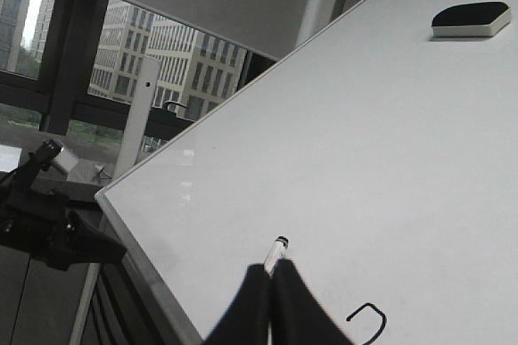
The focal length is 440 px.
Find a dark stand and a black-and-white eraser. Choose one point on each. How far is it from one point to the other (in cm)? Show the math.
Dark stand: pixel (47, 224), depth ≈ 43.5 cm
Black-and-white eraser: pixel (470, 20), depth ≈ 66.6 cm
Difference across the image ≈ 59.3 cm
Depth difference = 66.6 - 43.5 = 23.1 cm
Total distance = √(difference across the image² + depth difference²) = √(59.3² + 23.1²) = 63.6 cm
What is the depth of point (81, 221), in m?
0.466
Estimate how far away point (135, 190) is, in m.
0.823
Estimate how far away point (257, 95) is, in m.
0.920
